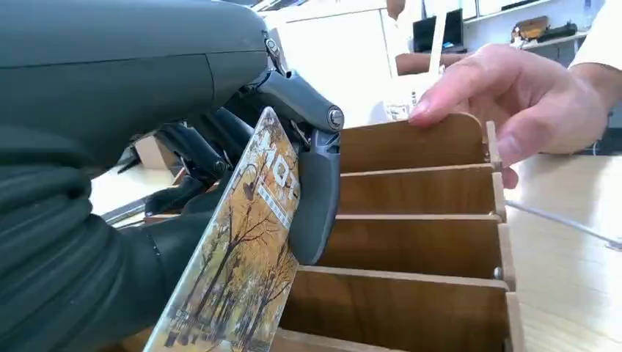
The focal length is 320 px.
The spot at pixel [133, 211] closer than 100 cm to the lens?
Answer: Yes
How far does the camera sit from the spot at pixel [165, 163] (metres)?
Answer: Estimated at 0.965 m.
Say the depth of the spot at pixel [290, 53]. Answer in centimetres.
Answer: Approximately 37.2 cm.
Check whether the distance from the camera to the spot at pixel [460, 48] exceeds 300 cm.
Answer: No
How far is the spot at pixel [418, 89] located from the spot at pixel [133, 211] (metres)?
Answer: Somewhere around 0.550 m.
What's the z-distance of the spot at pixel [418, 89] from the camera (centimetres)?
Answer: It's about 39.5 cm away.
